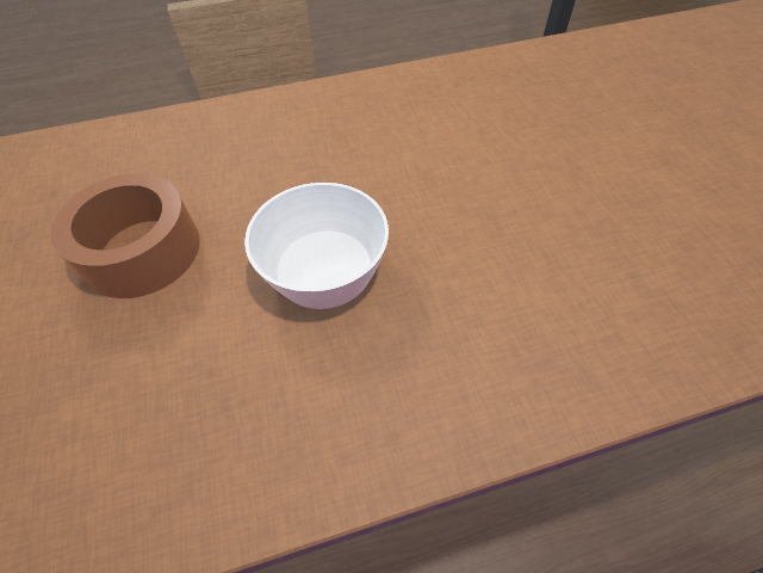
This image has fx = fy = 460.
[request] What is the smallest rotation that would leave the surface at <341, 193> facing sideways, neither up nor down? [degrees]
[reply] roughly 13 degrees
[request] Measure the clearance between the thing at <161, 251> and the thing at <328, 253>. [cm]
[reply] roughly 6.4 cm
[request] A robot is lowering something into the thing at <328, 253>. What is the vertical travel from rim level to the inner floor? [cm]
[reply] roughly 4.6 cm
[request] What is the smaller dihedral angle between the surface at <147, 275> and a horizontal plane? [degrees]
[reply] roughly 90 degrees
